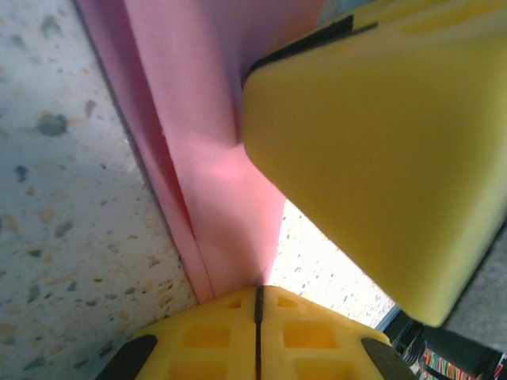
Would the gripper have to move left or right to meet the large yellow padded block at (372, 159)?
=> I'd say right.
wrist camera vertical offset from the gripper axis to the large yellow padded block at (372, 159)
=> You need 6.0 centimetres up.
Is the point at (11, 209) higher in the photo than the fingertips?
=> Yes.
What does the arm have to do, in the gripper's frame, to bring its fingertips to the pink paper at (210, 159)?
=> 1.0 centimetres to the left, 5.0 centimetres up and 0.9 centimetres back, gripper frame.
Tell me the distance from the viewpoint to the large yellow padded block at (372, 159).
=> I'd estimate 3.5 centimetres.
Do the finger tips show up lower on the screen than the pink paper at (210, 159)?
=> Yes.
